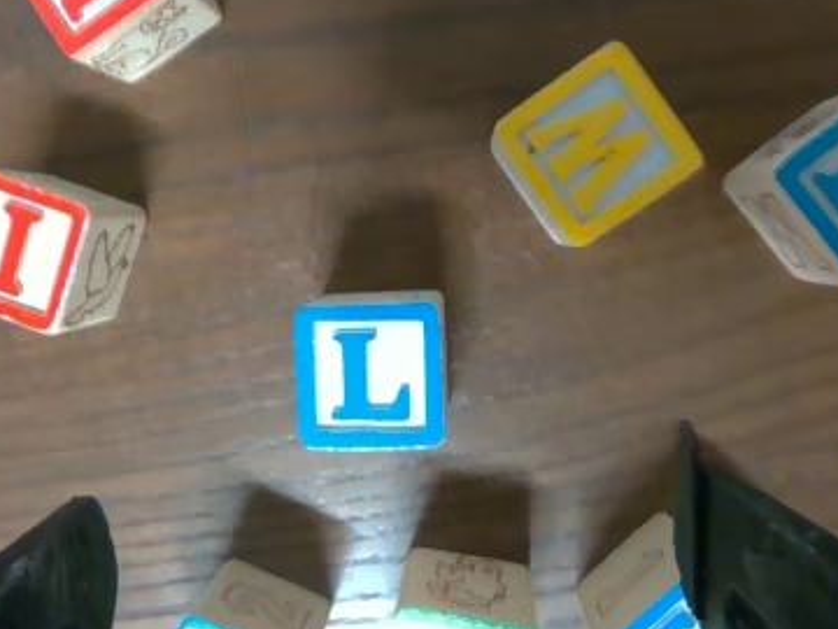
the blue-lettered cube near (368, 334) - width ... 3.1cm
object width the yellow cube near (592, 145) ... 3.2cm
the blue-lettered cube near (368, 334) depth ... 15.4cm
